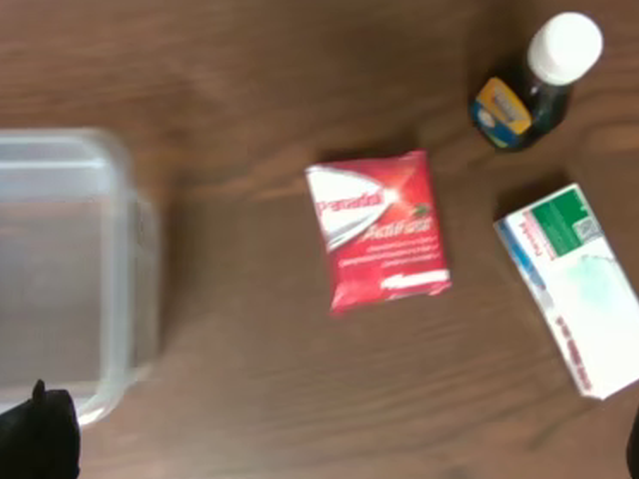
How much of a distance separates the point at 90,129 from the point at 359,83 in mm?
177

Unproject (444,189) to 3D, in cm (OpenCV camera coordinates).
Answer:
(8.2, -3.3, 36.0)

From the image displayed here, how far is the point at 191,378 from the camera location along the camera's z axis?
34.0 centimetres

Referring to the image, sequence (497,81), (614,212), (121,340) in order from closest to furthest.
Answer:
(121,340)
(497,81)
(614,212)

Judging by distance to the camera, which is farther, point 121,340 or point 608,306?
point 608,306

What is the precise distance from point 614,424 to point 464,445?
0.096m

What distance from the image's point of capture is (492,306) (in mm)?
348

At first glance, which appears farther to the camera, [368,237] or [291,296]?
[291,296]

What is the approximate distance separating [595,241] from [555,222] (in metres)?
0.026

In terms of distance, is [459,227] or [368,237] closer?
[368,237]

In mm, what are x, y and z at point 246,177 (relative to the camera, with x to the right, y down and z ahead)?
(-46, -40, 360)

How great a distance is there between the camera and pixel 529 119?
0.999 ft

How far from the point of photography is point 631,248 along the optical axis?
0.354 metres

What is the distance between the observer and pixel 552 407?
338 mm

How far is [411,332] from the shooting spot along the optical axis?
1.132 feet

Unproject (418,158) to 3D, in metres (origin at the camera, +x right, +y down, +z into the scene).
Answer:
(0.060, -0.048, 0.331)

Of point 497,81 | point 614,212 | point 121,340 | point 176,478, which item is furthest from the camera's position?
point 614,212

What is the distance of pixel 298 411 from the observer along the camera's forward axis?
0.337 m

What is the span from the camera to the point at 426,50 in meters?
0.376

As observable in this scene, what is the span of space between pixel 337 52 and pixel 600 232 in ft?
0.673

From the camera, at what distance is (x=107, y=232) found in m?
0.353

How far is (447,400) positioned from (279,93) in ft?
0.735

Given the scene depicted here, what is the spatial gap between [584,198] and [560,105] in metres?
0.090
